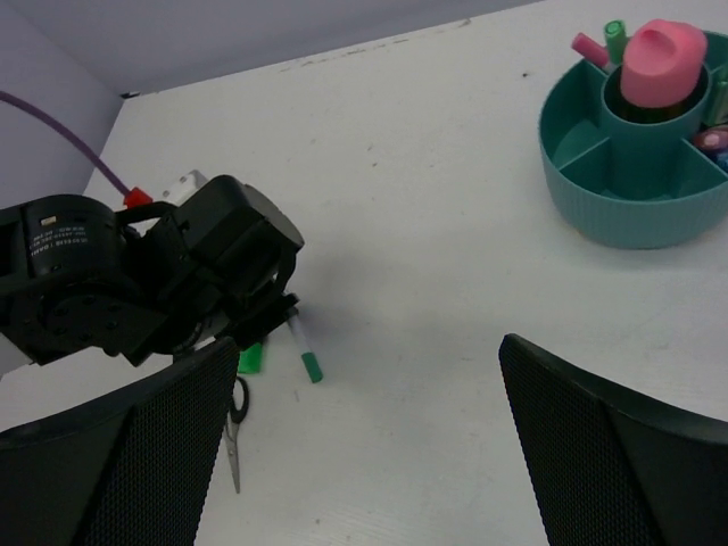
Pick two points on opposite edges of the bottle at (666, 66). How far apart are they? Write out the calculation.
True size ≈ 4.4 cm
Opposite edges: (624, 55), (700, 75)
Size in pixels = √((700 − 624)² + (75 − 55)²) = 79 px
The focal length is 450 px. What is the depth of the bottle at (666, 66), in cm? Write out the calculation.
Depth = focal length × true size / size in pixels = 450 × 4.4 / 79 = 25.1 cm
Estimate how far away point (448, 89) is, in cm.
52.1
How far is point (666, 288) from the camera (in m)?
0.35
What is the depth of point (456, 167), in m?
0.47
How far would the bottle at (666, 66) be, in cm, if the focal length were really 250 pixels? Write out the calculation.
Depth = focal length × true size / size in pixels = 250 × 4.4 / 79 = 13.9 cm
